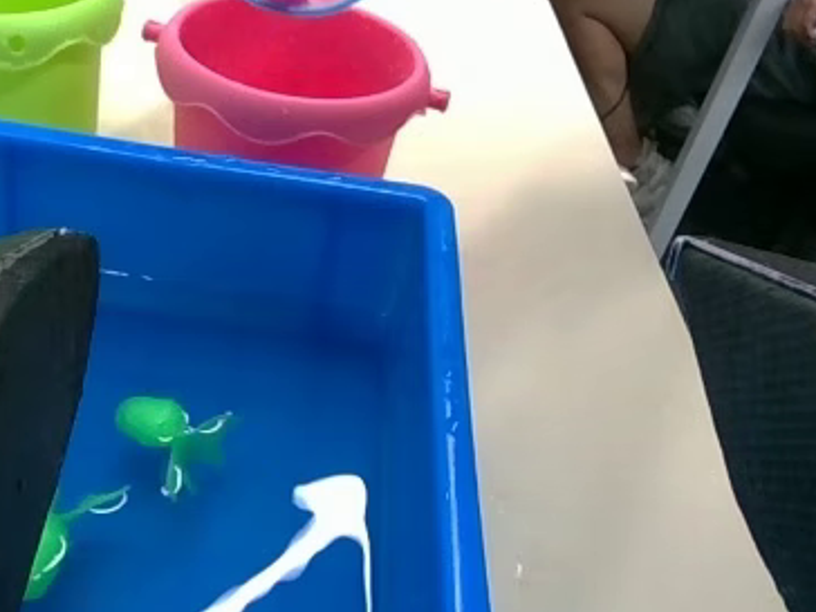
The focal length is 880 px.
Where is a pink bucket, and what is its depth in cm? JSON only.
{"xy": [238, 52], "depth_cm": 39.4}
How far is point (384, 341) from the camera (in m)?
0.332
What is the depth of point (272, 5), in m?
0.386
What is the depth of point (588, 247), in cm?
45.1
